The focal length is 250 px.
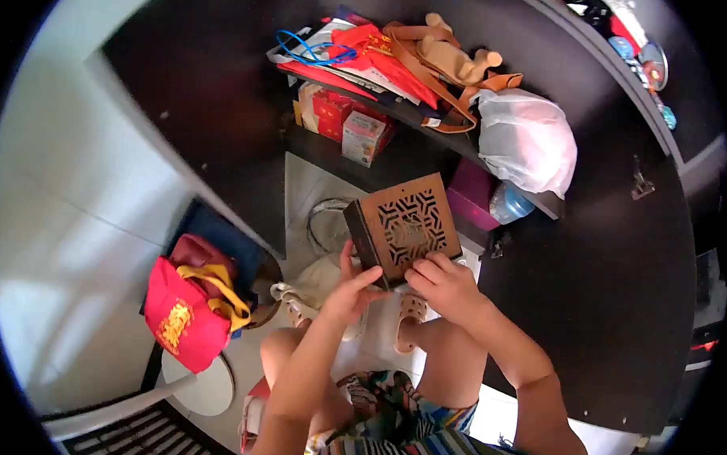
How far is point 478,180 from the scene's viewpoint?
777mm

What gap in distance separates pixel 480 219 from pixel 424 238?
61.5cm

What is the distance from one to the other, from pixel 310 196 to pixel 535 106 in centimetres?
76.9

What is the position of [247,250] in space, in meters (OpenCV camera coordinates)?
(-0.271, 0.054, 0.530)

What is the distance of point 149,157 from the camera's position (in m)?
0.501

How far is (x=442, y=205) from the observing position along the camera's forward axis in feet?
1.159

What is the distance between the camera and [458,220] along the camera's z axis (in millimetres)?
848

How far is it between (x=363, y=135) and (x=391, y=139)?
199 millimetres

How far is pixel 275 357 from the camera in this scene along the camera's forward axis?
32.9 cm

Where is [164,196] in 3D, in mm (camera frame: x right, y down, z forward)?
(-563, -86, 524)

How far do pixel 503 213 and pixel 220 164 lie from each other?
1355mm

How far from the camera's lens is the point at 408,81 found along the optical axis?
0.460m

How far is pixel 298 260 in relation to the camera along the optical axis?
32.27 inches

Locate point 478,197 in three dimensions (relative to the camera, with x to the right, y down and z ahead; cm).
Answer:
(40.2, -10.3, 78.7)

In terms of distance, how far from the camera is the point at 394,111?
500 mm

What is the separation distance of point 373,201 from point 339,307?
0.153m

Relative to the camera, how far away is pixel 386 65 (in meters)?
0.456
